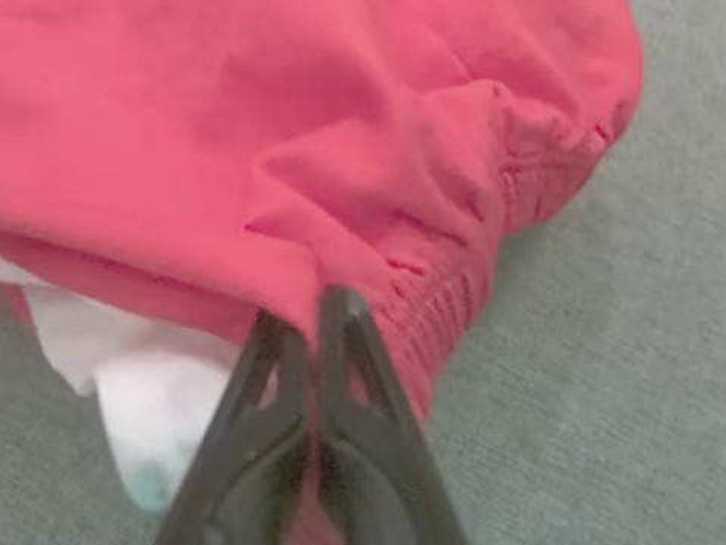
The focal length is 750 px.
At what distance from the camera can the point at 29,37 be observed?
0.183 metres

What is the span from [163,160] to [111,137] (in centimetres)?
1.7

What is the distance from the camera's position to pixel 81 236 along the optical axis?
137 mm

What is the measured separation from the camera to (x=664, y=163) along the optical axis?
0.234m

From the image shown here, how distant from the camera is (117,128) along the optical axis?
16.3 cm

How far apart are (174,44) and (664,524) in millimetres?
166

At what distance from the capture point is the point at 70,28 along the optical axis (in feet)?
0.598

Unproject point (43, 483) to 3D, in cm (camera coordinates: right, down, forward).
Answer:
(-7.8, 5.2, 17.9)

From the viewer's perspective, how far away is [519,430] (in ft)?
0.641

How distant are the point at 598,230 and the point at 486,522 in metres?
0.089

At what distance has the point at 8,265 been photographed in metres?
0.157

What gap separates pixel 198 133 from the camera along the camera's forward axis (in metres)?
0.158

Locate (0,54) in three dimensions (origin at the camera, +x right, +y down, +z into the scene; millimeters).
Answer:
(-91, -55, 180)

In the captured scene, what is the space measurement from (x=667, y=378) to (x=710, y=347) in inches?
0.64

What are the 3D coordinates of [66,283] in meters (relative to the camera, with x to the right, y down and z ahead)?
(-0.060, 0.002, 0.147)

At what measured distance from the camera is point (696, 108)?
245 millimetres
